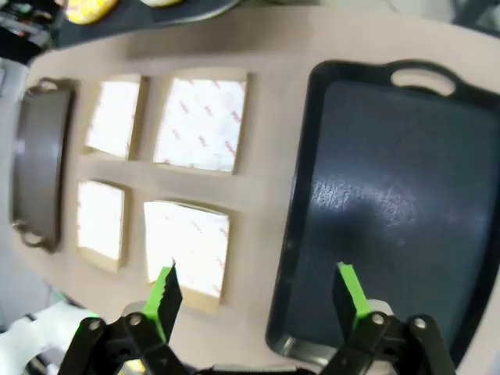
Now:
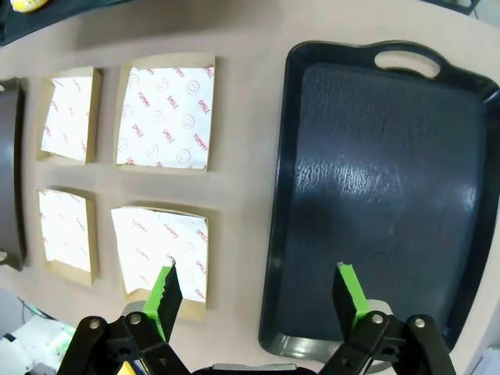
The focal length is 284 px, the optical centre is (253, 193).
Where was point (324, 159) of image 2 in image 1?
[340, 170]
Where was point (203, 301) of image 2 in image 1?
[218, 296]
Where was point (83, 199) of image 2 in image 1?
[121, 191]
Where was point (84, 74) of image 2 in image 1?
[132, 81]
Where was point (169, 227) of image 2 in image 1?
[194, 223]
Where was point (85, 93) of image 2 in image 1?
[131, 97]
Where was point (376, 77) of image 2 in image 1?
[392, 94]
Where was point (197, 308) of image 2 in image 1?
[212, 302]
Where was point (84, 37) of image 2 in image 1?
[135, 50]
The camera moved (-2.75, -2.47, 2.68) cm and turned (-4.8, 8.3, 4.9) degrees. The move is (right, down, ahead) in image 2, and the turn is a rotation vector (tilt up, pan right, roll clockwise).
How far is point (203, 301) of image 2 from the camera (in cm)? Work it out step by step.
Match in image 1: (218, 296)
Lens distortion: too large to triangulate
Estimated depth ≈ 36.9 cm
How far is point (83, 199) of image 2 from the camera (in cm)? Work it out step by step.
Match in image 1: (121, 191)
Lens distortion: too large to triangulate
Estimated depth ≈ 37.1 cm
